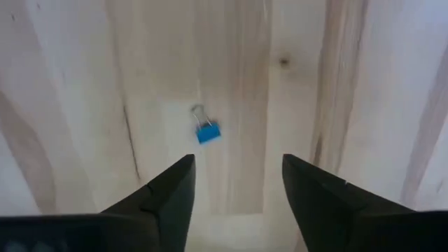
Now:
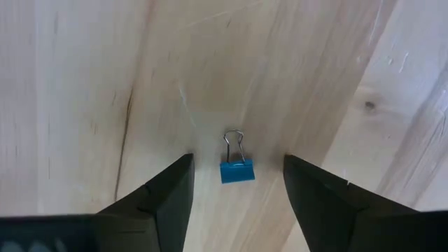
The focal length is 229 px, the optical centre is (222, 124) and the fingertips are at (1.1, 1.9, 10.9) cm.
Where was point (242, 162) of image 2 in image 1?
[209, 126]
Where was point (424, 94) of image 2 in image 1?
[320, 42]
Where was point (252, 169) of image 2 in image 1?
[216, 128]
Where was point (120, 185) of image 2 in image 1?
[138, 166]
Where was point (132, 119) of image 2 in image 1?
[131, 118]
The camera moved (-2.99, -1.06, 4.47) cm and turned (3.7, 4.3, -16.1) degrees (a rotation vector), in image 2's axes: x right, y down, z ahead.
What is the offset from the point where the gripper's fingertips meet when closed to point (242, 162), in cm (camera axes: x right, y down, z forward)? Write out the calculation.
In image 1: (209, 126)
Lens distortion: small
Without the rotation = (209, 126) rotated by (-3.7, -4.3, 16.1) degrees = (190, 135)
Disparity in x = 190 - 242 = -52 px
Pixels from centre = 190 - 222 = -32 px
Depth = (focal length * move right - pixels from centre * move ahead) / disparity = (229 * (-2.99) - (-32) * 4.47) / (-52) = (-684.71 - (-143.04)) / (-52) = -541.67 / (-52) = 10.4 cm
Right of the camera = (x - centre x) * depth / focal length = (242 - 222) * 10.4 / 229 = 0.9 cm
Down from the camera = (y - centre y) * depth / focal length = (162 - 124) * 10.4 / 229 = 1.7 cm
From the fingertips = (right, down, depth) - fingertips = (0.9, 1.7, 10.4) - (1.1, 1.9, 10.9) = (-0.2, -0.2, -0.5) cm
Between the fingers? yes
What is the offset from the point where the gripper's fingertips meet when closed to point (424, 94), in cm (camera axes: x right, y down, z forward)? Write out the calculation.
In image 1: (320, 42)
Lens distortion: small
Without the rotation = (320, 42) rotated by (-3.7, -4.3, 16.1) degrees = (315, 87)
Disparity in x = 315 - 424 = -109 px
Pixels from centre = 315 - 222 = 93 px
Depth = (focal length * move right - pixels from centre * move ahead) / disparity = (229 * (-2.99) - 93 * 4.47) / (-109) = (-684.71 - 415.71) / (-109) = -1100.42 / (-109) = 10.1 cm
Right of the camera = (x - centre x) * depth / focal length = (424 - 222) * 10.1 / 229 = 8.9 cm
Down from the camera = (y - centre y) * depth / focal length = (94 - 124) * 10.1 / 229 = -1.3 cm
From the fingertips = (right, down, depth) - fingertips = (8.9, -1.3, 10.1) - (1.1, 1.9, 10.9) = (7.8, -3.2, -0.8) cm
Between the fingers? no
